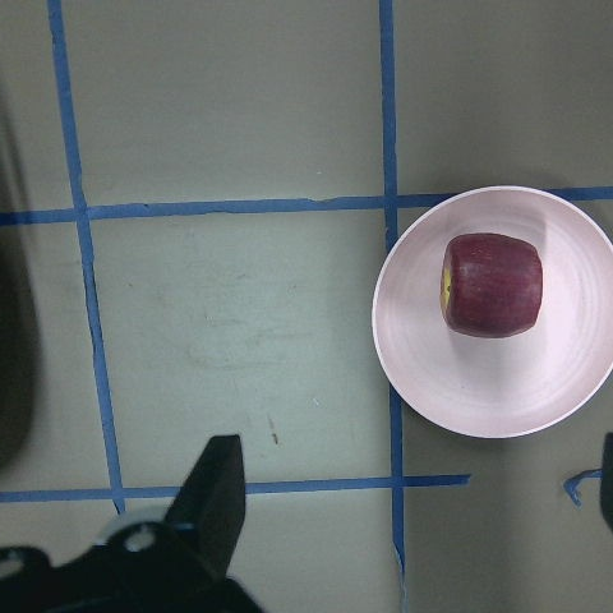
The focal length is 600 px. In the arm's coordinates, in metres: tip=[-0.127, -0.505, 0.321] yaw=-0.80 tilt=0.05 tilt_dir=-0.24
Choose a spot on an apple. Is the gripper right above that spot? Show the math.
Apple: pixel (491, 271)
Where the gripper would land: (386, 285)
Error right in the picture ≈ 0.068 m
Error up in the picture ≈ 0.016 m
Picture right, in the arm's axes = (cos(yaw), sin(yaw)) = (cos(-0.80), sin(-0.80)) = (0.697, -0.717)
Picture up, in the arm's axes = (-sin(yaw), cos(yaw)) = (0.717, 0.697)
Move = error right × picture right + error up × picture up = 0.068 × (0.697, -0.717) + 0.016 × (0.717, 0.697) = (0.059, -0.038) m
Goal = tip + move = (-0.127, -0.505) + (0.059, -0.038) = (-0.068, -0.543) m
Length of the move = √(0.059² + (-0.038)²) = 0.070 m
Lined up (within 0.02 m)? 0.070 ≥ 0.02, so no
